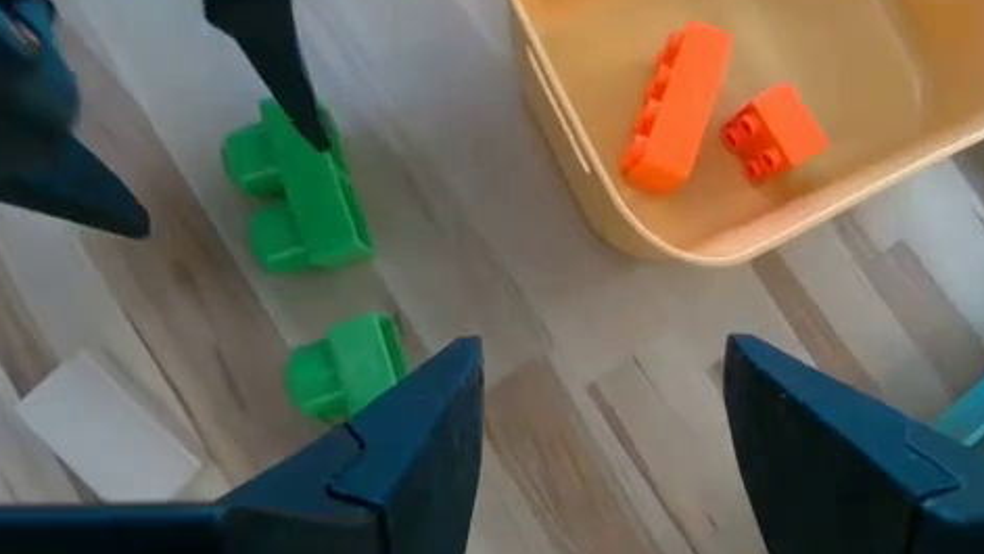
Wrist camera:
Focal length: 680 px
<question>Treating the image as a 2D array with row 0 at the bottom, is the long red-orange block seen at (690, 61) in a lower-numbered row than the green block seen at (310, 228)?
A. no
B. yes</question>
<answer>A</answer>
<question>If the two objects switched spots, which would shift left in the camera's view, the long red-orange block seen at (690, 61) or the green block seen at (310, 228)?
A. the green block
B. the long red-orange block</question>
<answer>B</answer>
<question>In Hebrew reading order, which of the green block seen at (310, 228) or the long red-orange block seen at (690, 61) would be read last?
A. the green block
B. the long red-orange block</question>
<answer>A</answer>
